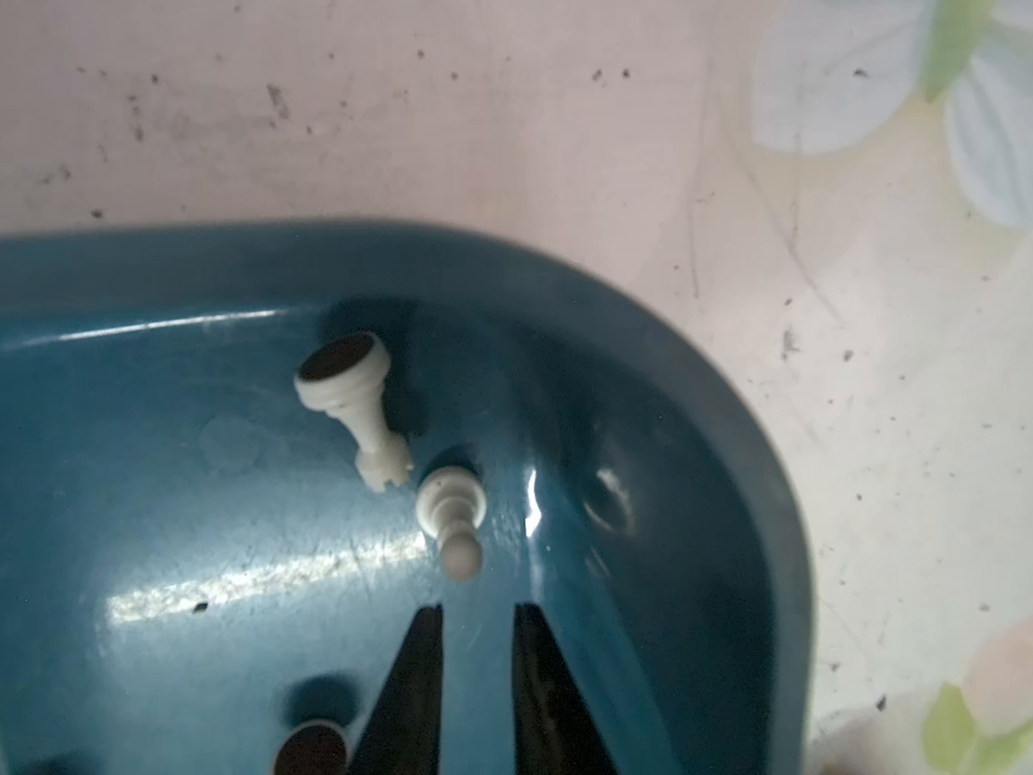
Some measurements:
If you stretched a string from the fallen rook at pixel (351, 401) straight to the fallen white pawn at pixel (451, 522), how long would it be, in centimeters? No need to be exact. around 3 cm
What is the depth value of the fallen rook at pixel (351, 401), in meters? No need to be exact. around 0.09 m
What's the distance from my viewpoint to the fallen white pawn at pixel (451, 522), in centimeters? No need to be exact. around 11 cm
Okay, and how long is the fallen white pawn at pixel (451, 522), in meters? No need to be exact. around 0.02 m
